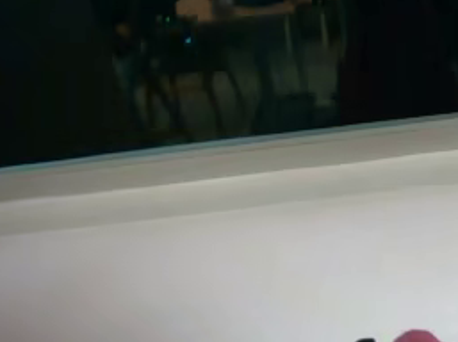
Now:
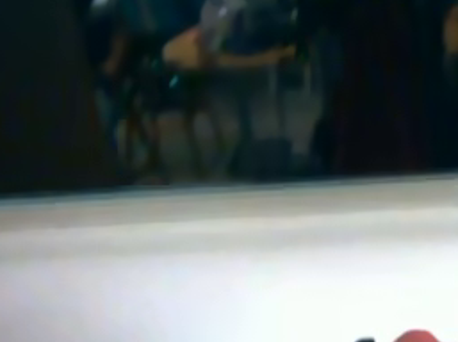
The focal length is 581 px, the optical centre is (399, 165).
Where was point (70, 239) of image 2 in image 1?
[84, 205]
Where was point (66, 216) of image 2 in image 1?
[78, 179]
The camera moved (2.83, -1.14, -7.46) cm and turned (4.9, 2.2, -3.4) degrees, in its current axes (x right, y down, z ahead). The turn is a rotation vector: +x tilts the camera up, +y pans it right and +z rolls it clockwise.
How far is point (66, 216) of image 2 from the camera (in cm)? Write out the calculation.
In image 1: (78, 179)
Lens distortion: small
Corrected for the turn = (78, 179) rotated by (-4.9, -2.2, 3.4) degrees = (45, 209)
Disparity in x = 45 - 66 = -21 px
Pixels from centre = 45 - 399 = -354 px
Depth = (focal length · move right - pixels from centre · move ahead) / disparity = (581 · 2.83 - (-354) · (-7.46)) / (-21) = (1644.23 - 2640.84) / (-21) = -996.61 / (-21) = 47.5 cm
